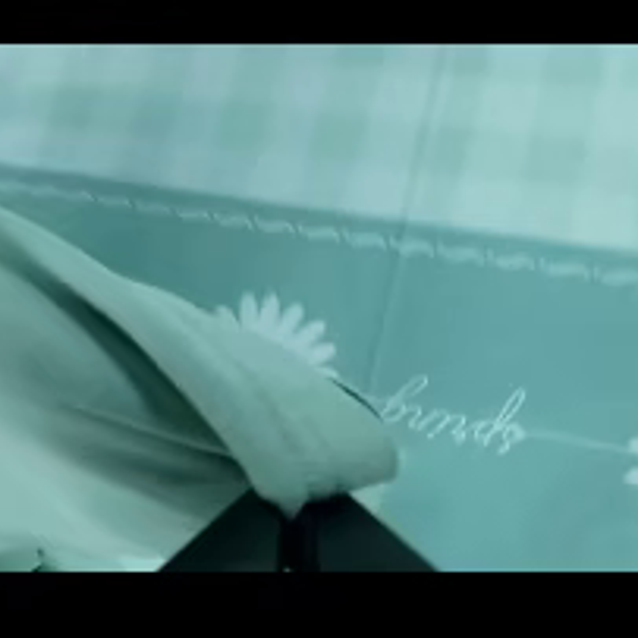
- Ranking the point at (482, 513) and the point at (319, 155) by distance from the camera, which comes out farther?
- The point at (319, 155)
- Can you see whether the point at (548, 224) or the point at (29, 168) is farther from the camera?
- The point at (29, 168)
- How far into the scene is the point at (451, 180), counting from the camera, in mm?
- 553 mm
- What's the length of the vector from the point at (454, 388) to the point at (29, 168), in mm?
- 405 mm
